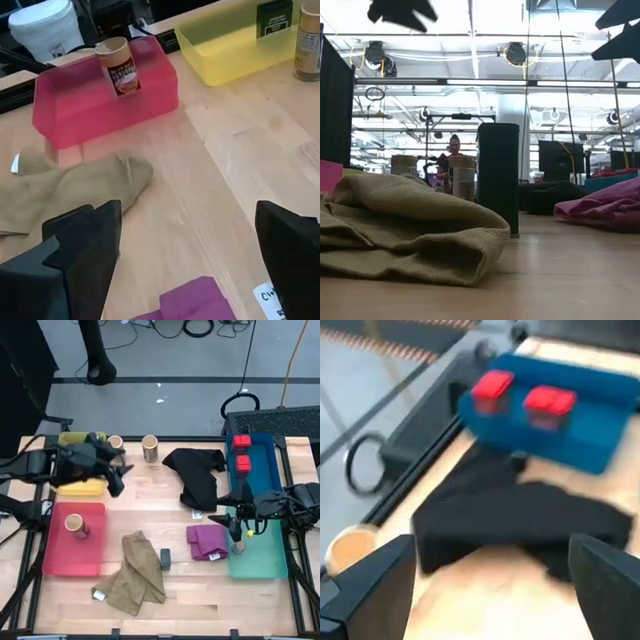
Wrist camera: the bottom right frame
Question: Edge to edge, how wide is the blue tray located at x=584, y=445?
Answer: I'd say 25.6 centimeters.

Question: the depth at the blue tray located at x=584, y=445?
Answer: Roughly 50.5 centimeters from the viewpoint.

